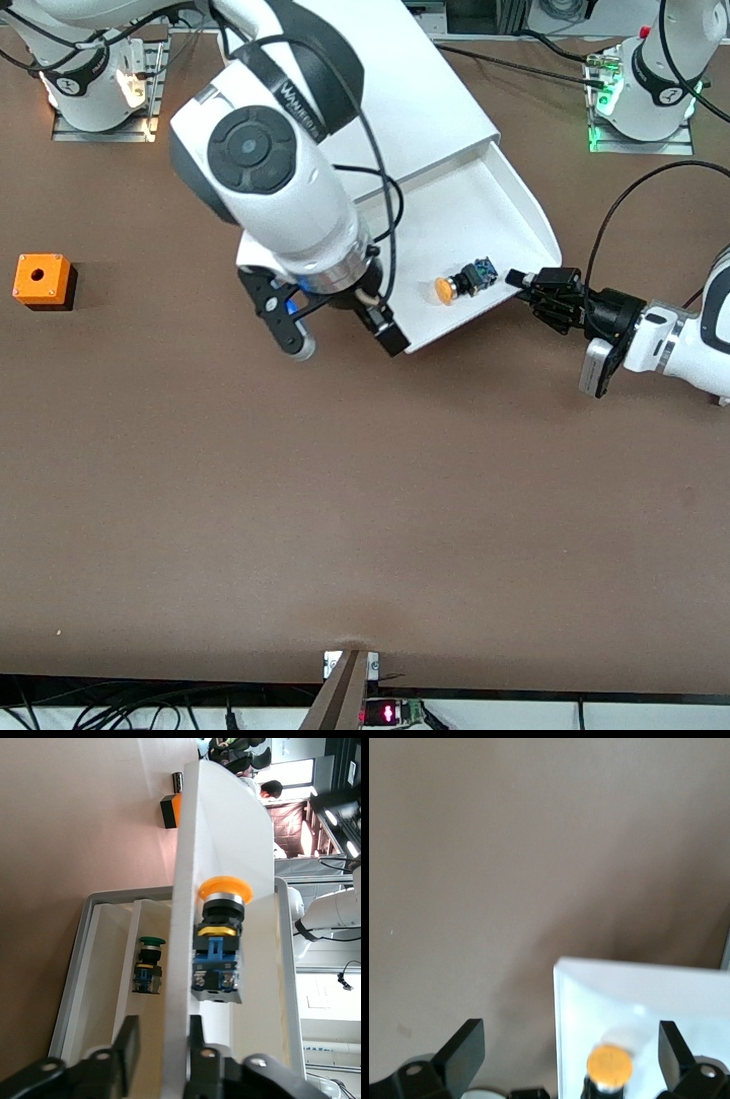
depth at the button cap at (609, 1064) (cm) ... 25.4
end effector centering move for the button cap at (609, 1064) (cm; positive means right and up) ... +2.5, -7.3
